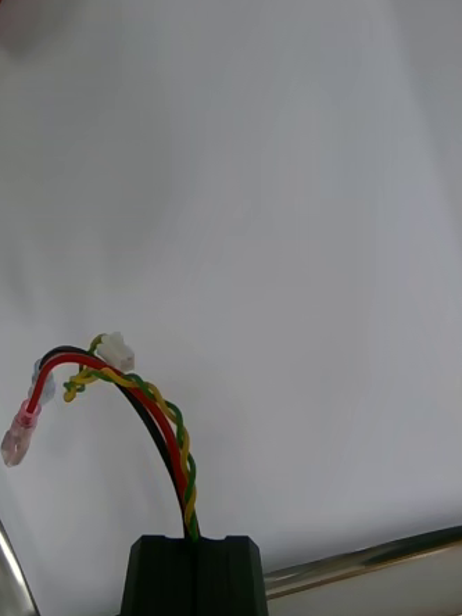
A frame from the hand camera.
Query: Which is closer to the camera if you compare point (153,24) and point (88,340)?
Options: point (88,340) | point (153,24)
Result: point (153,24)
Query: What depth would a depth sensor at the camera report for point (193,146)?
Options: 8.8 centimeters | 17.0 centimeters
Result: 17.0 centimeters
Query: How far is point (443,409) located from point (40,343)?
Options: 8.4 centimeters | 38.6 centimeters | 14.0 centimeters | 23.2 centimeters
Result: 14.0 centimeters
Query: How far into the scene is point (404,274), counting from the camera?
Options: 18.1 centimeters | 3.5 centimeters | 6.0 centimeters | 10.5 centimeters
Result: 18.1 centimeters
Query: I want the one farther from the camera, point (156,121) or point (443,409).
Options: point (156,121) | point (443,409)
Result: point (443,409)
